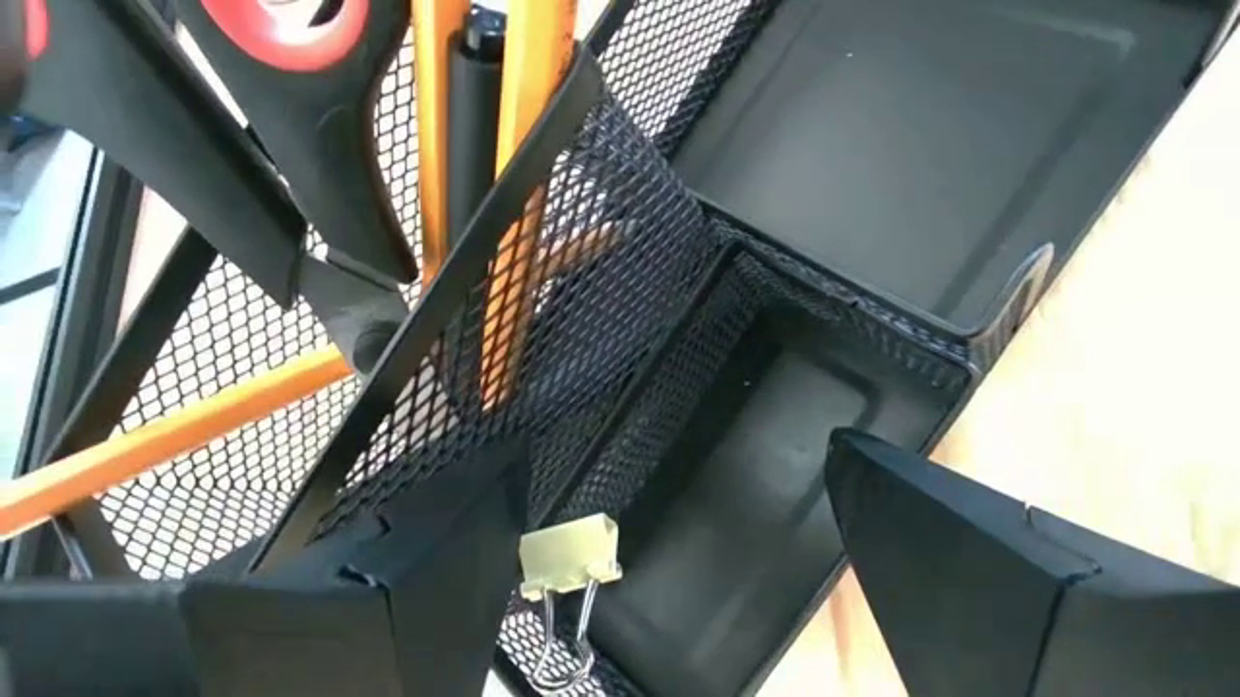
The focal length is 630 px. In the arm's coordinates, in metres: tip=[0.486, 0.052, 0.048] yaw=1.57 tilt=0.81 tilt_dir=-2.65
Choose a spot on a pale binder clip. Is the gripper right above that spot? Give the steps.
Pale binder clip: pixel (566, 558)
Going straight down, the gripper lands at: (755, 492)
Gap right in the image ≈ -0.011 m
Gap up in the image ≈ -0.016 m
Image right, in the arm's axes = (cos(yaw), sin(yaw)) = (cos(1.57), sin(1.57)) = (0.001, 1.000)
Image up, in the arm's axes = (-sin(yaw), cos(yaw)) = (-1.000, 0.001)
Move = gap right * image right + gap up * image up = -0.011 * (0.001, 1.000) + (-0.016) * (-1.000, 0.001) = (0.016, -0.011) m
Goal = tip + move = (0.486, 0.052) + (0.016, -0.011) = (0.502, 0.041) m
Distance to move = sqrt(0.016^2 + (-0.011)^2) = 0.019 m
Lined up (within 0.02 m)? 0.019 < 0.02, so yes
